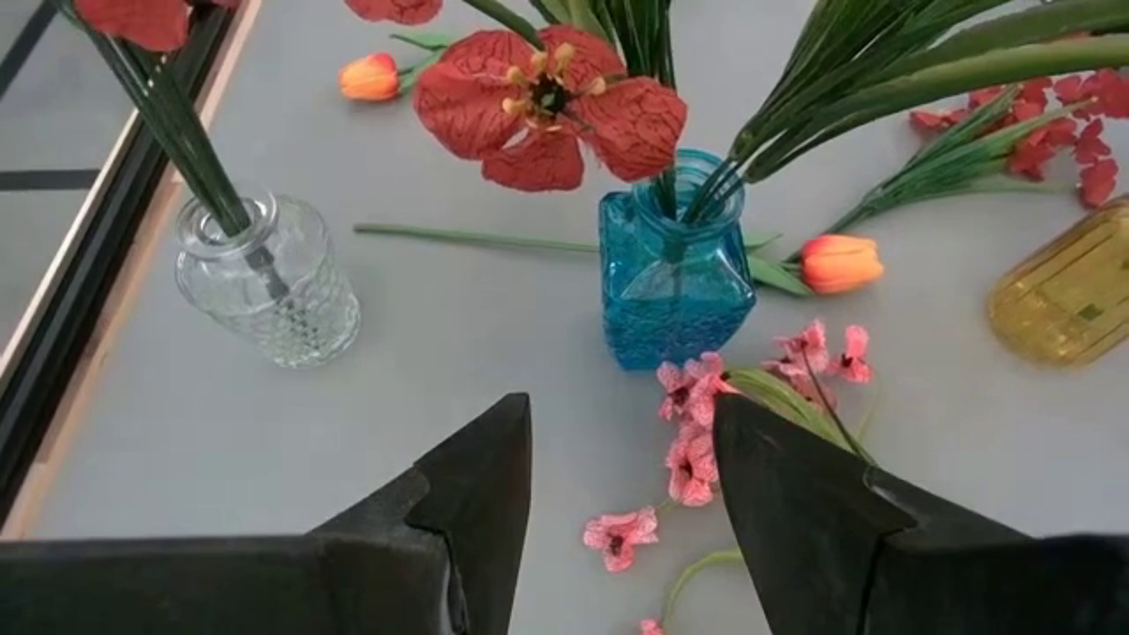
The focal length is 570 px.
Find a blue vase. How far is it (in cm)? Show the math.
Location: (672, 265)
Edge pixels: (602, 265), (747, 251)
Span in pixels = sqrt((747 - 602)^2 + (265 - 251)^2) = 146 px
Physical span: about 6.6 cm
Distance from the camera = focal length * physical span / span in pixels = 570 * 6.6 / 146 = 25.8 cm
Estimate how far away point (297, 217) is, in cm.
28.2
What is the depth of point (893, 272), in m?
0.367
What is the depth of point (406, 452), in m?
0.309
